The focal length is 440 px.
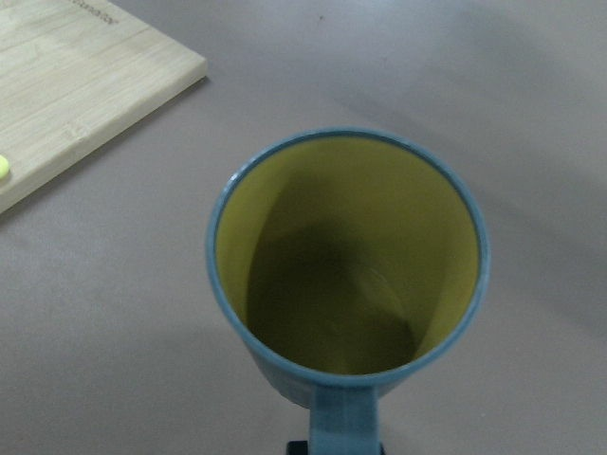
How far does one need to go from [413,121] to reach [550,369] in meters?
0.262

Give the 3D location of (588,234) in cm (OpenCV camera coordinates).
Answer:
(27.0, 0.4, 41.7)

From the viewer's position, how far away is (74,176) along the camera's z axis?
304 mm

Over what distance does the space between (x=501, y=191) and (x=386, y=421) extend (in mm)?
262

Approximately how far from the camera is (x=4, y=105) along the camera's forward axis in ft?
1.004

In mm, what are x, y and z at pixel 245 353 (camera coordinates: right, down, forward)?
(-35, 73, 262)

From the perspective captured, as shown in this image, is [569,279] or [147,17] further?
[147,17]

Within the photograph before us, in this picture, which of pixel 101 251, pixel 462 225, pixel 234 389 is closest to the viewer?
pixel 462 225

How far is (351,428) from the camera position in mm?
102

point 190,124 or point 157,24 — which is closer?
point 190,124

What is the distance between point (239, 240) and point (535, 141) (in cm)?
46.1

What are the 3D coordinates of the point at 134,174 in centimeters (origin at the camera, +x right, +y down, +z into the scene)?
(-12.3, -4.0, 31.9)

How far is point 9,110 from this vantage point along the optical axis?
304 mm

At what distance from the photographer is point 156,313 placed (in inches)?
10.34

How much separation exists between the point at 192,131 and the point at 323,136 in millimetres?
255

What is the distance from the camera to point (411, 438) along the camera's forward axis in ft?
0.847

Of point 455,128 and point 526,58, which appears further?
point 526,58

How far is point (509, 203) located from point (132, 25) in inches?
15.18

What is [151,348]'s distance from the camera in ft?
0.819

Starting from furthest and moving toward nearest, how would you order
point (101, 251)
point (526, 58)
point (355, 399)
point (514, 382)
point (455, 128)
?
point (526, 58) → point (455, 128) → point (514, 382) → point (101, 251) → point (355, 399)

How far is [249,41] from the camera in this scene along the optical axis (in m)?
0.464

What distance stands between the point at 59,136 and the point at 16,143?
26 millimetres

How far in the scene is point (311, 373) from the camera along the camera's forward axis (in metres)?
0.097
